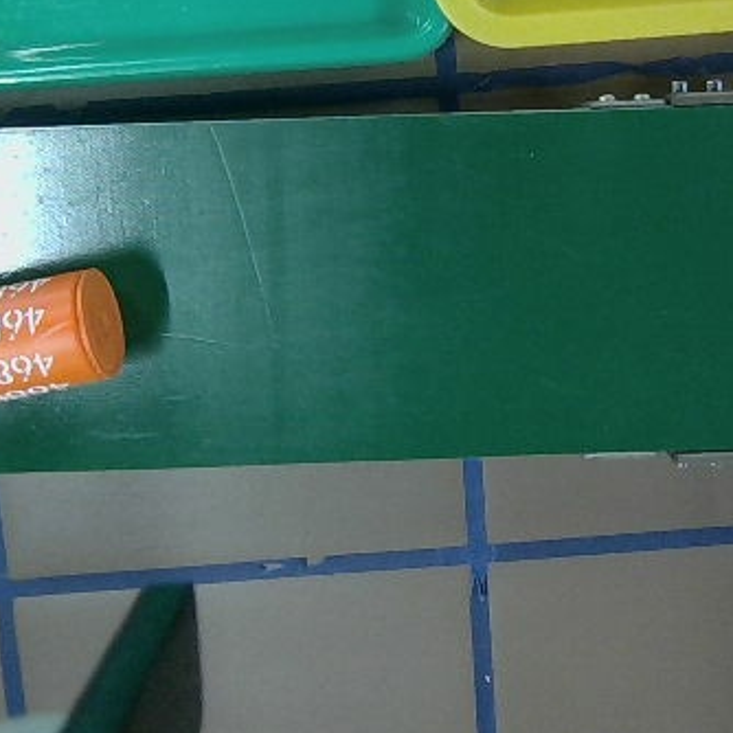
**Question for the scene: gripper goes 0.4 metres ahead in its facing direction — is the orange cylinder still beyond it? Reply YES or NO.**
NO

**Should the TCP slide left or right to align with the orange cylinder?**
left

